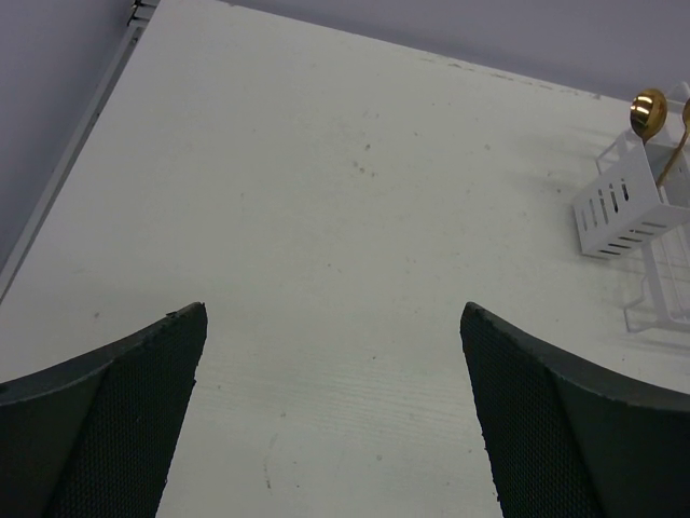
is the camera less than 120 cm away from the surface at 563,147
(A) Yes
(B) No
A
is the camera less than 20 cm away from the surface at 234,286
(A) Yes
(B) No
B
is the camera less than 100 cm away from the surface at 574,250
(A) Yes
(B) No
A
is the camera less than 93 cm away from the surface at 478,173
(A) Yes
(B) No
A
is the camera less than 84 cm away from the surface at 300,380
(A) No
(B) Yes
B
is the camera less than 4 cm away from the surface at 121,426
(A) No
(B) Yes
A
